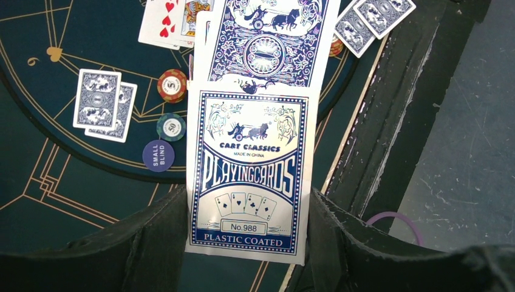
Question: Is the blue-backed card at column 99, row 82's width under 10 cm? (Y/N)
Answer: Y.

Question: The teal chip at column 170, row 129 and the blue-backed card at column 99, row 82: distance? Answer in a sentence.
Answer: The distance from the teal chip at column 170, row 129 to the blue-backed card at column 99, row 82 is 13.0 cm.

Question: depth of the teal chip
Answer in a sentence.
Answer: The camera is separated from the teal chip by 37.9 cm.

